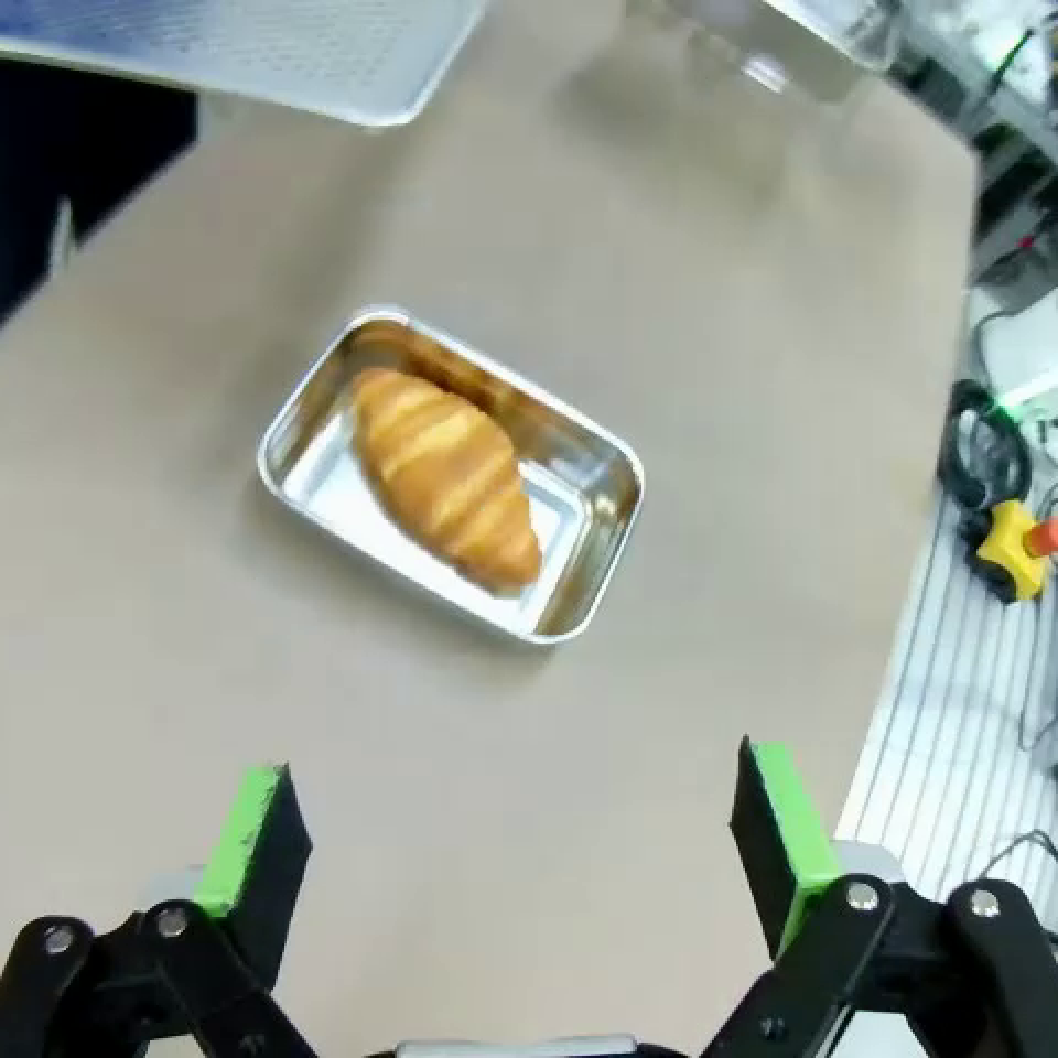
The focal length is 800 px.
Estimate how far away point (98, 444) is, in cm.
40.2
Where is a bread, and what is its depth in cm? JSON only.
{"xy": [441, 463], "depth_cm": 41.0}
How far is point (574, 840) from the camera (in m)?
0.40
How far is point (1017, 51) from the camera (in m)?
1.28
